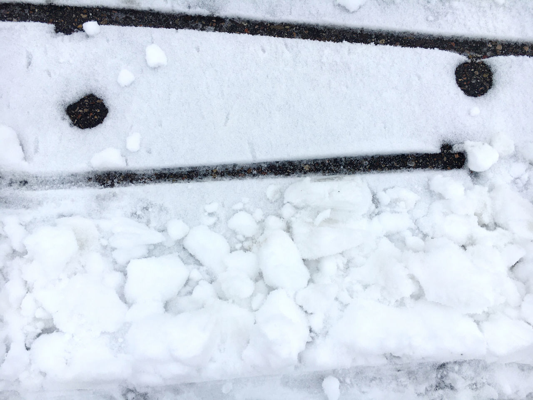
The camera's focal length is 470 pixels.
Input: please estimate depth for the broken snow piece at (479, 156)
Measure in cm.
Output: 84.6 cm
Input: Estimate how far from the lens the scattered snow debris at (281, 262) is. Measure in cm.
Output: 79.1 cm
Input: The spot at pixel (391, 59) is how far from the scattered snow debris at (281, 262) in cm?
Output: 44.1 cm
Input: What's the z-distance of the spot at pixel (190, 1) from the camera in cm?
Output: 89.5 cm
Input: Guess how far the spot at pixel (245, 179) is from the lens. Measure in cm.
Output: 86.8 cm
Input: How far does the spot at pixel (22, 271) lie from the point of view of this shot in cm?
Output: 79.4 cm
